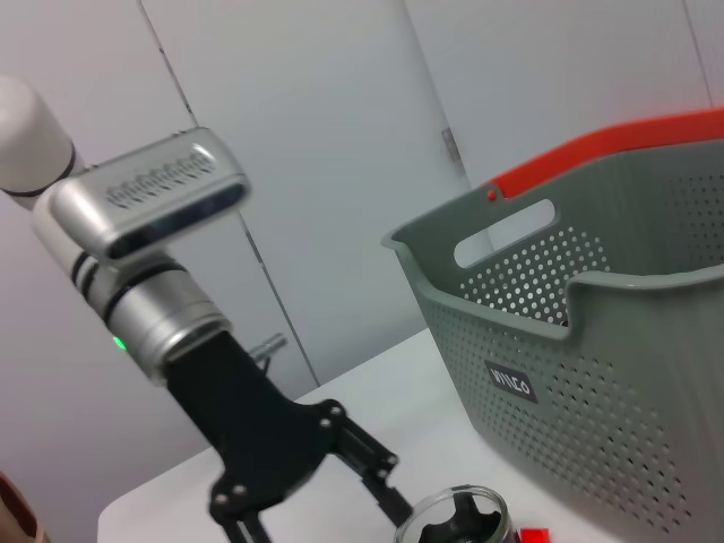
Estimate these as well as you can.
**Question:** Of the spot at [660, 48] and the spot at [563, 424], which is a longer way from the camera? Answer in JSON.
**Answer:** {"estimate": "spot at [660, 48]"}

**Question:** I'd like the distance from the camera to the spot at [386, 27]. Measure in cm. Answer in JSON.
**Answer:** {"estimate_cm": 84.3}

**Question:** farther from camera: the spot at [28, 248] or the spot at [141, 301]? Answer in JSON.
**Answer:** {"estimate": "spot at [28, 248]"}

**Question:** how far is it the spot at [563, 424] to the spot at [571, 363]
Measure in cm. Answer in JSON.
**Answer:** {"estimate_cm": 6.2}

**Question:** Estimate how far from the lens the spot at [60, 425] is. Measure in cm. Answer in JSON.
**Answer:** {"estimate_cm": 85.1}

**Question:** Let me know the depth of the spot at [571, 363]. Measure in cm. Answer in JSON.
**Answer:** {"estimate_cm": 36.8}

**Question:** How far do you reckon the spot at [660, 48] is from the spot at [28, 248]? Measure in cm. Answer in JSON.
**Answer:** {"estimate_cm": 68.8}

